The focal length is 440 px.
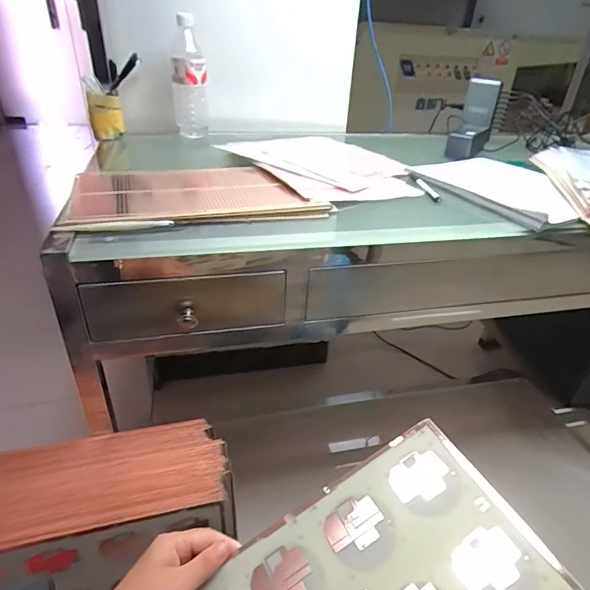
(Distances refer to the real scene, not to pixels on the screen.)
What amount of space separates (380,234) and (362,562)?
378 mm

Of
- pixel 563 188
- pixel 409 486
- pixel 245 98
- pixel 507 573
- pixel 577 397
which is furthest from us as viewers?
pixel 577 397

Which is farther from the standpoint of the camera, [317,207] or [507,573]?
[317,207]

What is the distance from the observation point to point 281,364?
1.41 m

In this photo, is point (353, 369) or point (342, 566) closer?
point (342, 566)

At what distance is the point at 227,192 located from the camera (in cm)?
66.4

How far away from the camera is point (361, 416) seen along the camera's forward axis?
1.12 meters

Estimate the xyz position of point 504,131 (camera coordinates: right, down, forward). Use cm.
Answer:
(50.4, -39.3, 105.6)

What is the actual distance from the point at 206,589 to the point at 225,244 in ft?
1.17

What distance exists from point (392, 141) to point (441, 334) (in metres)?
0.77

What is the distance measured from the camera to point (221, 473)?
0.59 meters

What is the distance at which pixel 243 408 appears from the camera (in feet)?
4.50

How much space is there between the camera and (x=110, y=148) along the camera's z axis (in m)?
0.89

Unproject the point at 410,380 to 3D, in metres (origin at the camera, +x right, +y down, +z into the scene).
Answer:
(0.400, 0.298, 1.508)

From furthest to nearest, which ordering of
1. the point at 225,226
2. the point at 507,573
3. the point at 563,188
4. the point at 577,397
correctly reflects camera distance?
the point at 577,397
the point at 563,188
the point at 225,226
the point at 507,573

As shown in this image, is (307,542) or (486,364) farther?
(486,364)

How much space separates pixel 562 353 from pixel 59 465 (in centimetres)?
150.2

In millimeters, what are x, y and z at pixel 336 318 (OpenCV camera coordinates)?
(61, 35, 634)

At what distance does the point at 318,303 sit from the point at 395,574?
0.33 meters

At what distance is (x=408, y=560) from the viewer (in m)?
0.38

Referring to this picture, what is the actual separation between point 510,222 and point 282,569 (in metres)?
0.53

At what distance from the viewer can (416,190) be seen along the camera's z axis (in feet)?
2.37

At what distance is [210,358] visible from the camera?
1306 mm
